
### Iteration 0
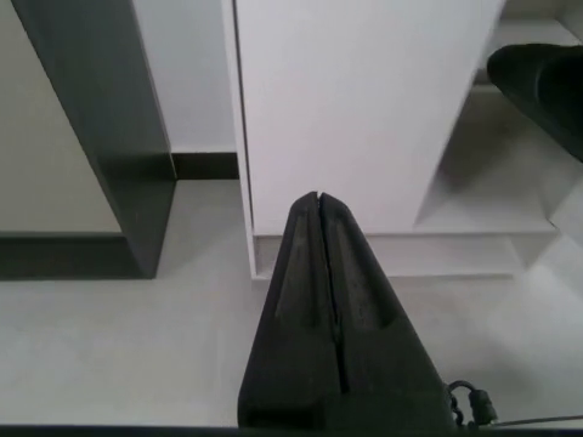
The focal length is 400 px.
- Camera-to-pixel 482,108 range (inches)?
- Looks like 31.8 inches.
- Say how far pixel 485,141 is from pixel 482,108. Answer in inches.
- Straight line: 2.6 inches.
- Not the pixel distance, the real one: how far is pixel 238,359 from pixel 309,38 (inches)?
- Close to 20.4 inches.
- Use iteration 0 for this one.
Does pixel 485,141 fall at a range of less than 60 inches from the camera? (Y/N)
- Y.

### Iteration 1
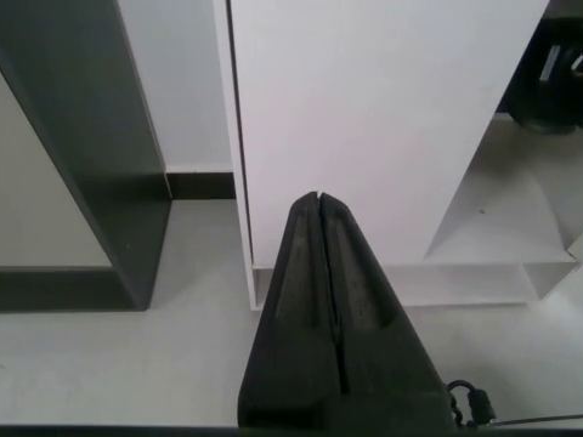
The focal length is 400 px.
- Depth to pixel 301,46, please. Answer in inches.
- About 14.4 inches from the camera.
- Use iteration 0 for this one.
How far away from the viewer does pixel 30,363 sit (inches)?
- The depth is 26.3 inches.
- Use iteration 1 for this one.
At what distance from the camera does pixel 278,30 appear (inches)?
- Roughly 14.0 inches from the viewpoint.
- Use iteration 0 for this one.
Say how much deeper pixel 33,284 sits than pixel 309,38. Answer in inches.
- 13.0 inches behind.
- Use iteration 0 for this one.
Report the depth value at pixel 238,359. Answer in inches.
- Somewhere near 26.8 inches.
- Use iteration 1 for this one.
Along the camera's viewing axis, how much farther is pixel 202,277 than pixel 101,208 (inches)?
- The gap is 8.9 inches.
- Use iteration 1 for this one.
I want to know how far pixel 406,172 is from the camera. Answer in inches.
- Pixel 406,172 sits about 19.3 inches away.
